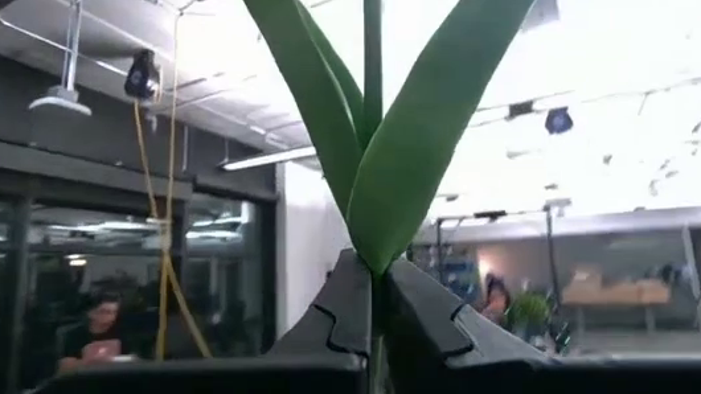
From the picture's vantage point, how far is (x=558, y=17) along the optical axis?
2.47 metres

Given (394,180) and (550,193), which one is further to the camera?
(550,193)

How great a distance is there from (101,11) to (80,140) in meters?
1.32

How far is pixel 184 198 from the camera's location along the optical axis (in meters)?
4.32

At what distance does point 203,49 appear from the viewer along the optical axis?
3.13 meters

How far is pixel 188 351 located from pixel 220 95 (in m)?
2.37

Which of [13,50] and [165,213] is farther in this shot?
[165,213]

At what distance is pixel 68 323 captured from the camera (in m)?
3.26

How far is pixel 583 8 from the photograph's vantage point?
2.40 metres

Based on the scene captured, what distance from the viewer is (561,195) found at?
15.437ft

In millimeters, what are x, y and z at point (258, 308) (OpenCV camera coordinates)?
(-1066, 1293, 4947)

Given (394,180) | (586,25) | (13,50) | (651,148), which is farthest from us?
(651,148)

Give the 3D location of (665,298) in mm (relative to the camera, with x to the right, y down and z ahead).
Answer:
(3089, 992, 4242)

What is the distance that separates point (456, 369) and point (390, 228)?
4.5 cm

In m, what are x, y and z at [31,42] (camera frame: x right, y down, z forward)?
(-2.318, -1.118, 3.010)

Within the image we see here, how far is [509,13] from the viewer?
0.09m

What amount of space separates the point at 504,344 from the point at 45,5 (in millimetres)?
3453

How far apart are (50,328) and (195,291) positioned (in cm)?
129.2

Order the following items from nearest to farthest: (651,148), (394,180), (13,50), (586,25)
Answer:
(394,180) < (586,25) < (13,50) < (651,148)

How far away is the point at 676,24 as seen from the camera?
8.193ft

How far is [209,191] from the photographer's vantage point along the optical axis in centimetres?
461.9

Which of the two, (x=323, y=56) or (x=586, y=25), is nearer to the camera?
(x=323, y=56)

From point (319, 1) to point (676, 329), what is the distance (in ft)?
14.49
